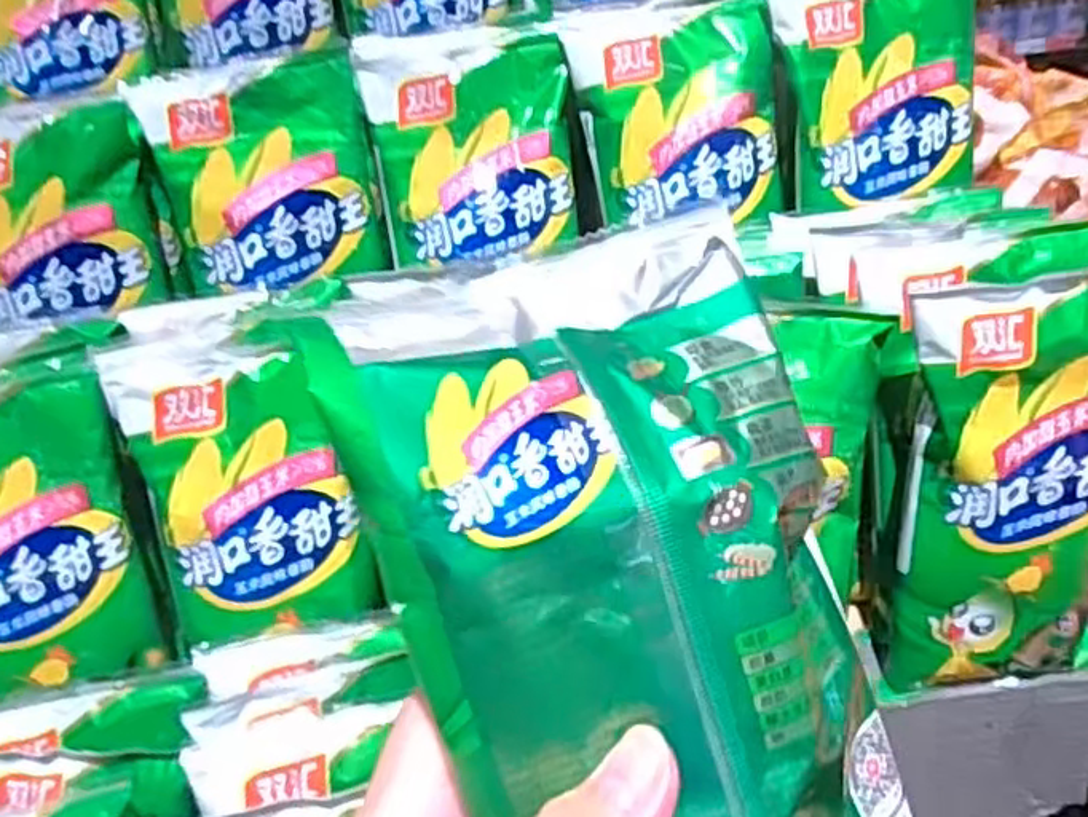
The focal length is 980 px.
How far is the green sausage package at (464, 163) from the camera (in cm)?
51.2
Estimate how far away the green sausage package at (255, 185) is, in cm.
48.9
